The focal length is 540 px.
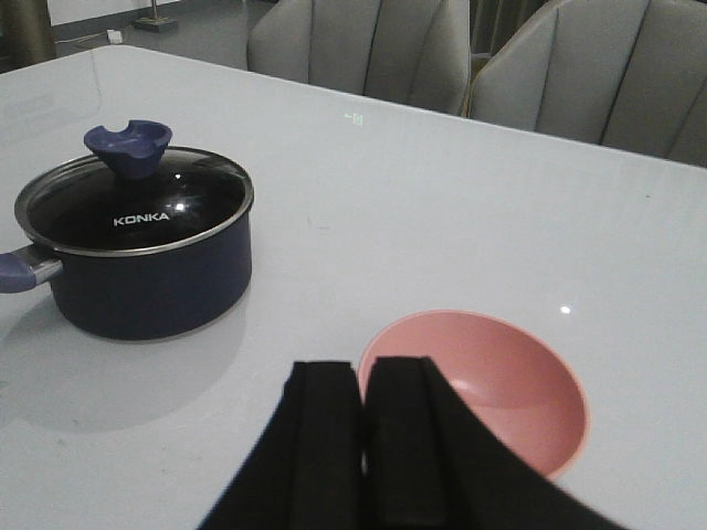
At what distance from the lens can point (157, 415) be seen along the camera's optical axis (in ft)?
1.19

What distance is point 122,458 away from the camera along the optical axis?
33.6 cm

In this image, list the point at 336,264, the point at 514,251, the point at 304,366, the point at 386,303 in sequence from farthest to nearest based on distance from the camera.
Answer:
the point at 514,251
the point at 336,264
the point at 386,303
the point at 304,366

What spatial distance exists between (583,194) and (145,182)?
508 millimetres

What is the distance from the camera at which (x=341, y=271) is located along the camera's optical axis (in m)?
0.51

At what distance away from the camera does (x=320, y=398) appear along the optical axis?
9.2 centimetres

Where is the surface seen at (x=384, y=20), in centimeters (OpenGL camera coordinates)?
(7.3, 48.7, -114.9)

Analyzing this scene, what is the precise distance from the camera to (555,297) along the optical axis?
0.50m

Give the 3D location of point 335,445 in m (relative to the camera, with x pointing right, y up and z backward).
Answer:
(-0.002, -0.028, -0.080)

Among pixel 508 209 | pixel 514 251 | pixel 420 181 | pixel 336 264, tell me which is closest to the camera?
pixel 336 264

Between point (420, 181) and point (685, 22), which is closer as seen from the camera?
point (420, 181)

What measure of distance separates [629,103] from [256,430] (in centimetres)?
93.9

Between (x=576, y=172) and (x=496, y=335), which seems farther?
(x=576, y=172)

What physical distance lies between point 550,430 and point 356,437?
0.942ft

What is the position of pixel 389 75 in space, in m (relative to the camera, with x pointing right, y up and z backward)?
(0.083, 0.377, -1.164)

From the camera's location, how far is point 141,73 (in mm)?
949

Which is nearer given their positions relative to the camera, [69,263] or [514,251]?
[69,263]

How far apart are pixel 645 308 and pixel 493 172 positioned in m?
0.27

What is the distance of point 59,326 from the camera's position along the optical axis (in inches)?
16.77

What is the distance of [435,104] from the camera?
106.6cm

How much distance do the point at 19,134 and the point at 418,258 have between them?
1.830ft

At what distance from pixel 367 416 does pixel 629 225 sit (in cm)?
60.2

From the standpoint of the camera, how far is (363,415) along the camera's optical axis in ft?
0.31
